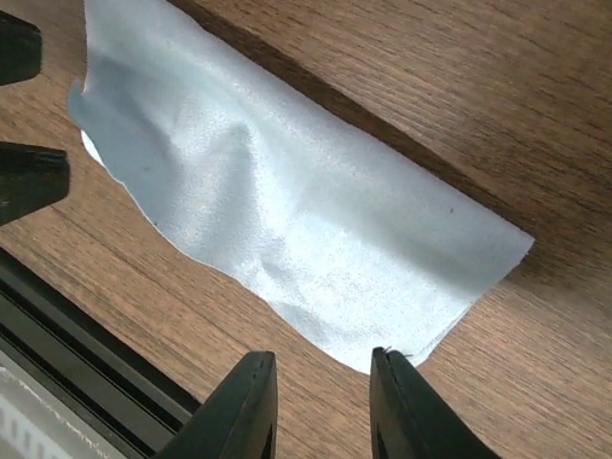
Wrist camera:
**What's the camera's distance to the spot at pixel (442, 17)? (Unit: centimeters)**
10.1 centimetres

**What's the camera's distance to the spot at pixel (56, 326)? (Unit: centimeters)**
22.2 centimetres

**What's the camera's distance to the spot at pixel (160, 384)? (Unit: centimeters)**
19.9 centimetres

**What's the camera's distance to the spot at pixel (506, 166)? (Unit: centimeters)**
10.7 centimetres

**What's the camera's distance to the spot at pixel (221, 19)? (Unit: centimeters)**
12.7 centimetres

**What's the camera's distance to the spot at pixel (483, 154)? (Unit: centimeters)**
10.8 centimetres

